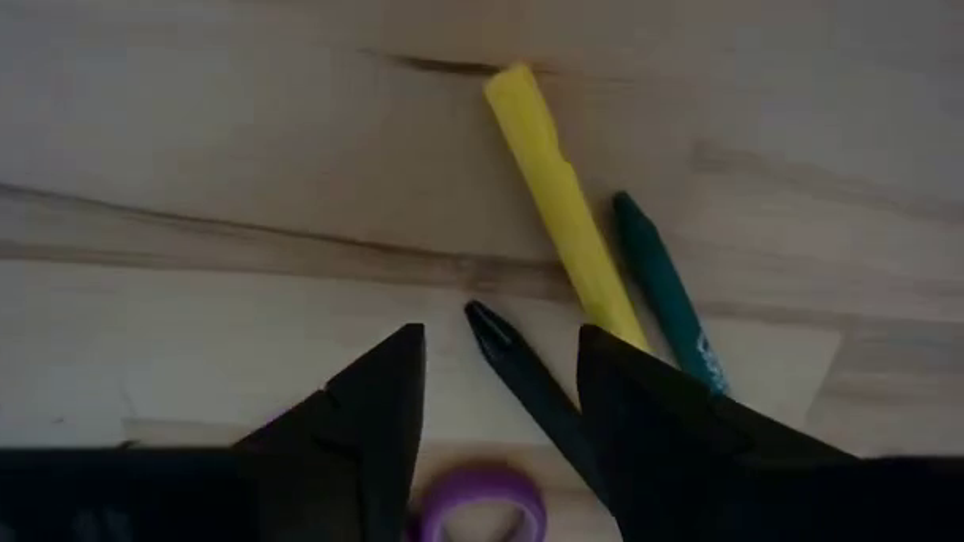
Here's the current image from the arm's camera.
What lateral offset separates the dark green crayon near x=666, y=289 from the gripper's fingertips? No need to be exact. Probably 3 cm to the right.
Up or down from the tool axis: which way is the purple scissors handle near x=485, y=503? You'd move down.
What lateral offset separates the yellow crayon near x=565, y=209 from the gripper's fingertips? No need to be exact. Probably 1 cm to the right.
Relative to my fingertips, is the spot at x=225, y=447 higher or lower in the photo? The spot at x=225, y=447 is lower in the photo.
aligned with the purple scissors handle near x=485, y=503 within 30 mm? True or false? false
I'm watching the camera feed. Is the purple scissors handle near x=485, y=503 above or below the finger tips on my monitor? In the photo, the purple scissors handle near x=485, y=503 is below the finger tips.
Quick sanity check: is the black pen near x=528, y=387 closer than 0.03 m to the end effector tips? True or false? true
